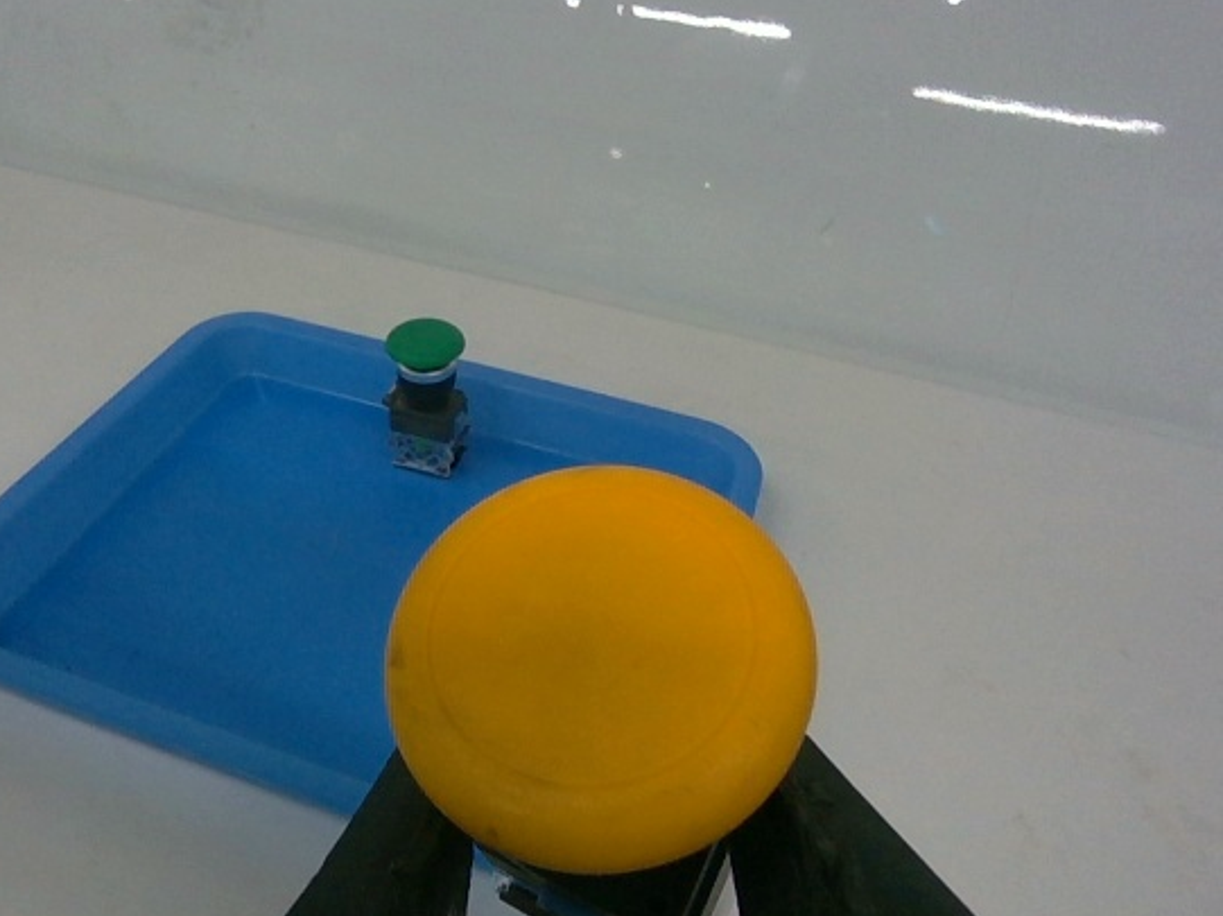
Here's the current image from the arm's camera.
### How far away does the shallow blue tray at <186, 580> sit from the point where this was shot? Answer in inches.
It's 16.0 inches away.

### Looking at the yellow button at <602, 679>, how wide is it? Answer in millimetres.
35 millimetres or so.

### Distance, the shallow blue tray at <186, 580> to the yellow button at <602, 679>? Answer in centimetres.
Straight line: 37.0 centimetres.

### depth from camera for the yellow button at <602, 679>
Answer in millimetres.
70 millimetres from the camera.

